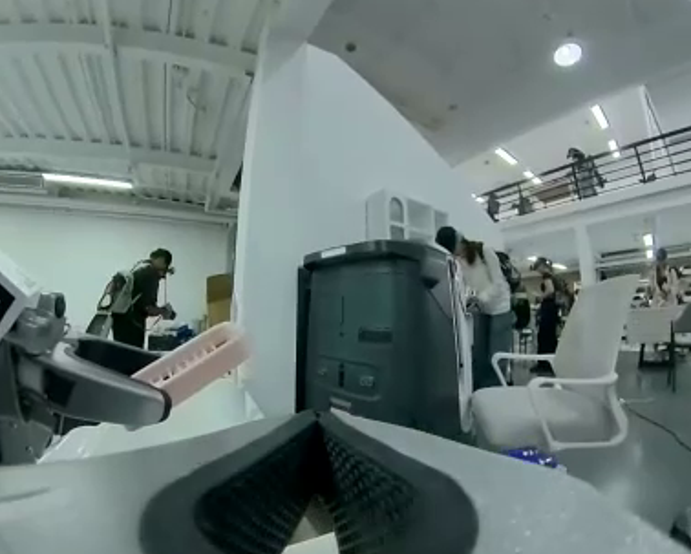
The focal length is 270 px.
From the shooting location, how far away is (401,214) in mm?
2470

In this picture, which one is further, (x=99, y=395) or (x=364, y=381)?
(x=364, y=381)

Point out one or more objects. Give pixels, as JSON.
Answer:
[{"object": "basket", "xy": [192, 357]}]

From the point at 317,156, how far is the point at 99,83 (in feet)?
6.562

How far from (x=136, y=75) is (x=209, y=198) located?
1.965 meters

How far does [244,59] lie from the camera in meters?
1.534

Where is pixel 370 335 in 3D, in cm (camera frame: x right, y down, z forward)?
(8.4, 19.6, 91.6)

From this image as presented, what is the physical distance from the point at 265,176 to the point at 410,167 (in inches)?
88.86

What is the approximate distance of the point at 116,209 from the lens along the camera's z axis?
3139 mm

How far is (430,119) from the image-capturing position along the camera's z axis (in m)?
6.079

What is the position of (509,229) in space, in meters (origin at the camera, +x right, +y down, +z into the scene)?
(3.464, -1.001, 5.429)

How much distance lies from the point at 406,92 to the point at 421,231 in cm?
437.7

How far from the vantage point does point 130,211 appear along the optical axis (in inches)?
128.05

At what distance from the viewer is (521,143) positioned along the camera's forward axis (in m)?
5.473

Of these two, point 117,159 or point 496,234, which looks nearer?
point 117,159

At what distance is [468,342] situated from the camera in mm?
1132

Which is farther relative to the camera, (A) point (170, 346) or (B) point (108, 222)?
(B) point (108, 222)

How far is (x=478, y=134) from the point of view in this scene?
18.531 feet
